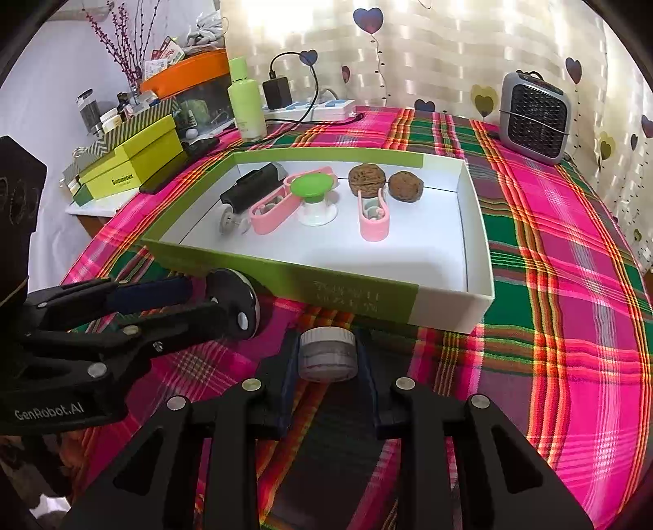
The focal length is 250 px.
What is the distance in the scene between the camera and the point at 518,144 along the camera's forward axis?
252mm

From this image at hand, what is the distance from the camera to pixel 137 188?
1.187 ft

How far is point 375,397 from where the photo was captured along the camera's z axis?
7.3 centimetres

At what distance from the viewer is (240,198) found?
0.212 meters

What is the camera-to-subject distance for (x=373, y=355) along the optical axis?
0.311 feet

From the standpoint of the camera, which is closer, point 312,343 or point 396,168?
point 312,343

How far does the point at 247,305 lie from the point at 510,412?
0.497 ft

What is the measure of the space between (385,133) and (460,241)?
0.774ft

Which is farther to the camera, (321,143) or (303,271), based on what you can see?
(321,143)

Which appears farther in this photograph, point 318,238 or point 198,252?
point 318,238

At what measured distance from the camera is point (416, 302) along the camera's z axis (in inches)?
4.41

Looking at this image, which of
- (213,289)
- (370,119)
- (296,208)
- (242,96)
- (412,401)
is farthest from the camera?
(370,119)

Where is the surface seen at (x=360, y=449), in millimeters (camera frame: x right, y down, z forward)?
(16, 80, 93)

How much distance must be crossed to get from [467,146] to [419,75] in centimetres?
24.5

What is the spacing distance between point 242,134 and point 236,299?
35.0 centimetres

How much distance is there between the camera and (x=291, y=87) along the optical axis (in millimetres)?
494

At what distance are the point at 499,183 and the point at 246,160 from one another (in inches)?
10.99

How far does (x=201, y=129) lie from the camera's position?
1.654ft

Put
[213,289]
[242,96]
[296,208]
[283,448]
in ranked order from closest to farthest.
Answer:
[283,448] → [213,289] → [296,208] → [242,96]

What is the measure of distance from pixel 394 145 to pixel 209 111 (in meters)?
0.494

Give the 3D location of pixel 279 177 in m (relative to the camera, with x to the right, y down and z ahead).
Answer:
(-0.045, -0.095, 0.234)

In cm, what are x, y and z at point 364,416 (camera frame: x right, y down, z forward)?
(1.9, 6.8, 10.4)

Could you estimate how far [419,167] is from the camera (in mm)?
197
